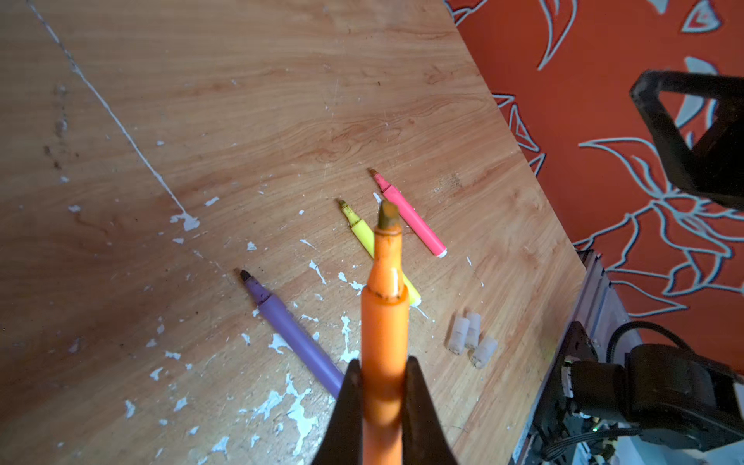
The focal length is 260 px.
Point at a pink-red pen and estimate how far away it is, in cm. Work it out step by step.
Position in the image: (435, 249)
Edges: (370, 169), (444, 255)
Size in the image = sqrt((444 - 370)**2 + (255 - 169)**2) = 113 px
Physical size ~ 12.4 cm
Depth = focal length * physical size / size in the image = 260 * 12.4 / 113 = 28.5 cm
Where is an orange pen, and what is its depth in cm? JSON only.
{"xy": [386, 291], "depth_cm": 6.7}
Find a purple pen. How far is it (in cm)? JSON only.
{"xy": [272, 309], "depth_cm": 18.9}
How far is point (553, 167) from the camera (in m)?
0.561
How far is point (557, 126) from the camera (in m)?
0.529
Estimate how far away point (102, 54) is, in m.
0.189
